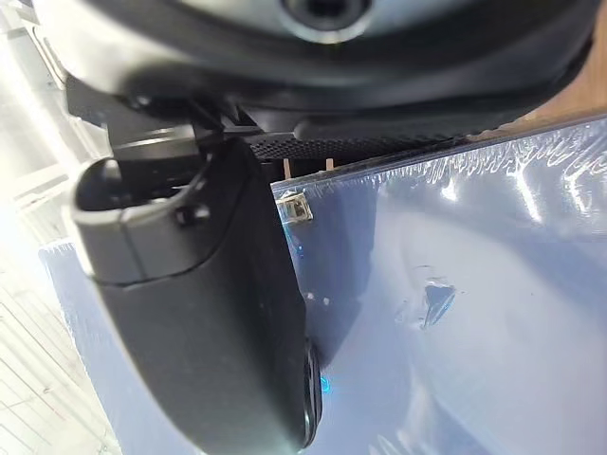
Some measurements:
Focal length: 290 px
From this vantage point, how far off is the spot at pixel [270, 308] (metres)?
0.068 metres
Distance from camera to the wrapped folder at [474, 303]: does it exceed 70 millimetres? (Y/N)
Y
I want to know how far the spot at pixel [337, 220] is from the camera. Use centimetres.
11.2 centimetres
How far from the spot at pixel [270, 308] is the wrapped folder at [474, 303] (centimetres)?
8.5 centimetres
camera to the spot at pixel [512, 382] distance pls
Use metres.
0.115 metres
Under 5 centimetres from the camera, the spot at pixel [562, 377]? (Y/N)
N
